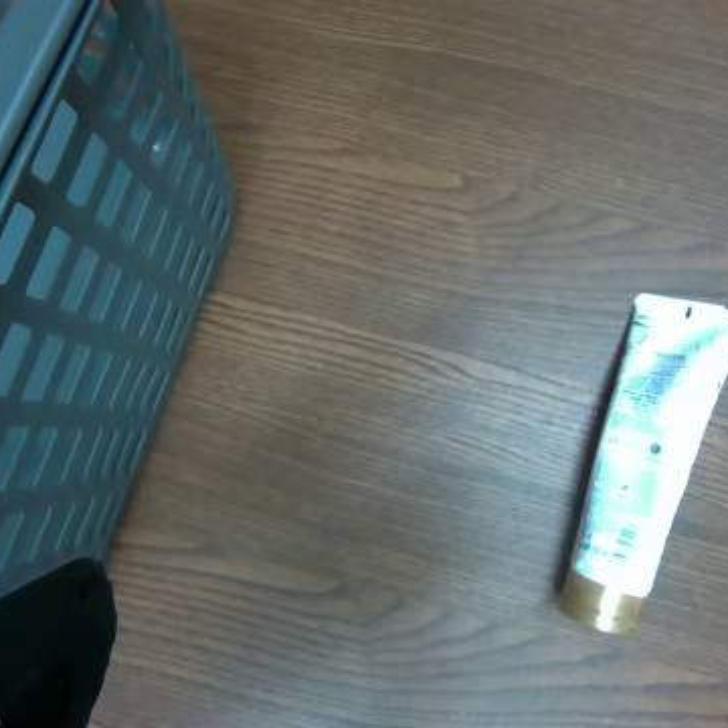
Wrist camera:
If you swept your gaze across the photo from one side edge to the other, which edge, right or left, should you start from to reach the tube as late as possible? left
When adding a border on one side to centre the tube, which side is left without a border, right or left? left
